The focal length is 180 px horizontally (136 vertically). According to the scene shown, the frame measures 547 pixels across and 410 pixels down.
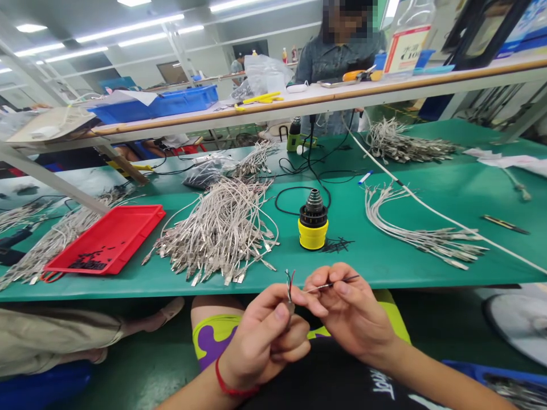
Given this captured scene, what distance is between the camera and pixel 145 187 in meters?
1.014

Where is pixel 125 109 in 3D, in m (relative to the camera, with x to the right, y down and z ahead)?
(-0.424, -0.361, 0.489)

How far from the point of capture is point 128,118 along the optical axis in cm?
51.1

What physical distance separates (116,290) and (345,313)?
666 mm

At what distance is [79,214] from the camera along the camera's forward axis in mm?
824

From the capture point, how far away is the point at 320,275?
209 millimetres

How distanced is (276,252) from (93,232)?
2.595ft

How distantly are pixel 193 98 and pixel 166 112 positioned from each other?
0.331 ft

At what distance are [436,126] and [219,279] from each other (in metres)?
1.591

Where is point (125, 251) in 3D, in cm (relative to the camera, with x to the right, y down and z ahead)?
(-51.1, 21.5, 58.9)

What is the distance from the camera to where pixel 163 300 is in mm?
1043

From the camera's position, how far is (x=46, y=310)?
727mm

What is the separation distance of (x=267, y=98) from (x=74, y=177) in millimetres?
1617

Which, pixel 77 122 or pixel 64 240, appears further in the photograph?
pixel 64 240

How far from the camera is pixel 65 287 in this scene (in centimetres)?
55.8

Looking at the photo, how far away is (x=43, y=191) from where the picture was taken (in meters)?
1.252

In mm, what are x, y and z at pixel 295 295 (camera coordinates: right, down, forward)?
(22, 122, 184)

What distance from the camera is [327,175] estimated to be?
2.974 ft

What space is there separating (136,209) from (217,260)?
547 mm

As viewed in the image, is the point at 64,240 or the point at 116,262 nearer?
the point at 116,262
